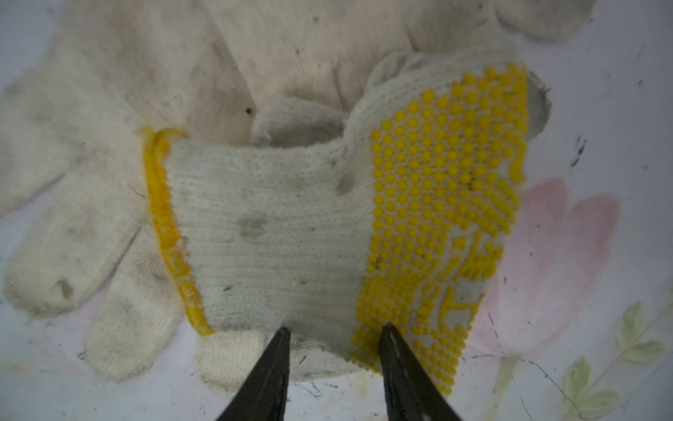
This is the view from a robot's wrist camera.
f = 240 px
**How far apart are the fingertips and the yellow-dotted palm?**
The gap is 56 millimetres.

